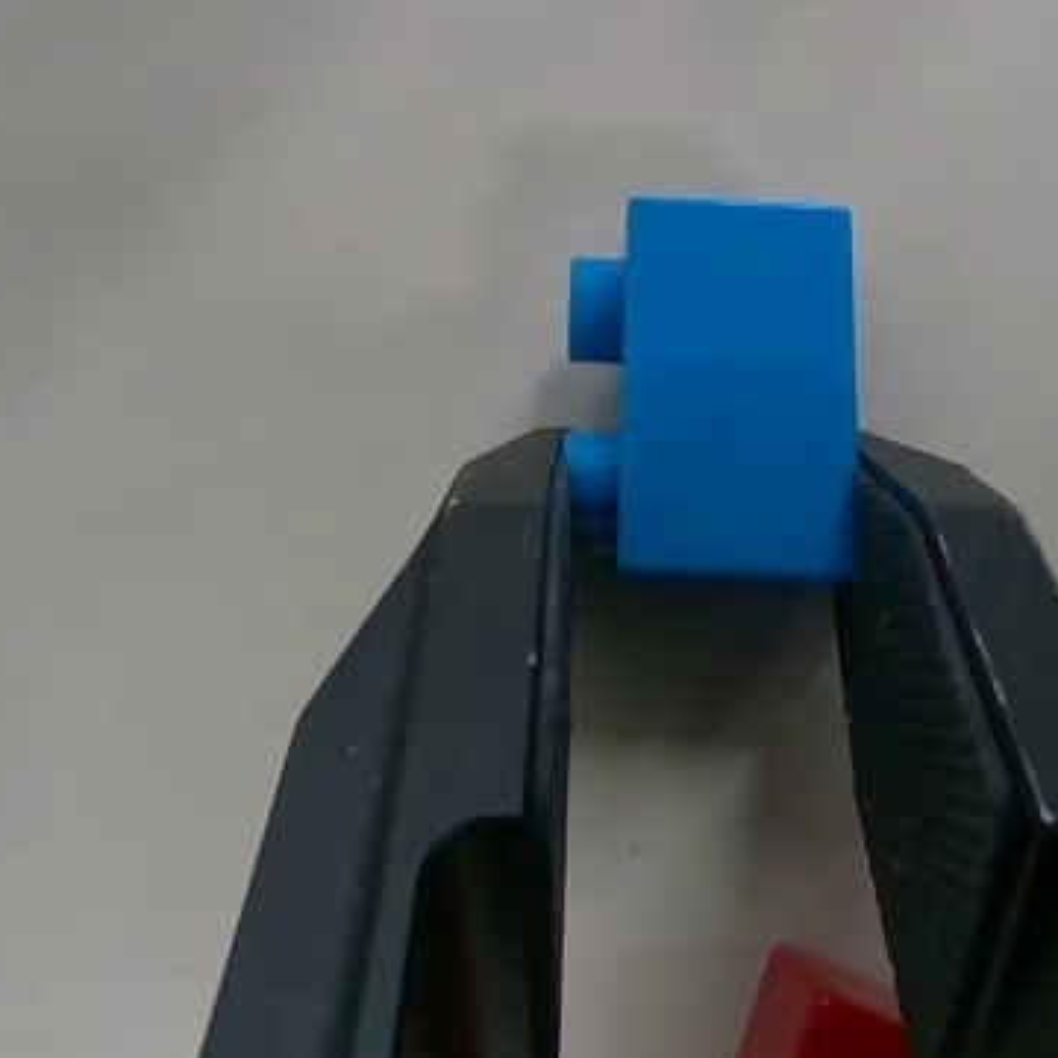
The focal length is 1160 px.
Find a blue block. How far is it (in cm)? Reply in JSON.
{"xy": [736, 386], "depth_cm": 8.8}
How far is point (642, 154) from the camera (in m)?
0.12
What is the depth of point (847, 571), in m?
0.09
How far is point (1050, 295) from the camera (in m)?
0.12
